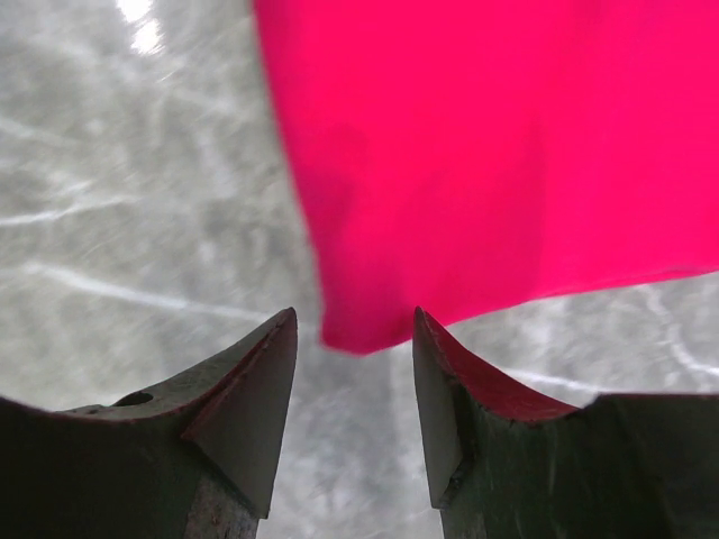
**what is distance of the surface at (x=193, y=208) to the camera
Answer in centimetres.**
16.4 centimetres

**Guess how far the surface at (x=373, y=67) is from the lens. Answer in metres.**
0.154 metres

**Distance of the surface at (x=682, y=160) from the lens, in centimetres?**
18.1 centimetres

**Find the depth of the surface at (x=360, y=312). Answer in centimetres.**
18.8 centimetres

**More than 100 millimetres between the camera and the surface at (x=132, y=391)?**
Yes

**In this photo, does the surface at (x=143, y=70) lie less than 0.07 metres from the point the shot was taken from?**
No

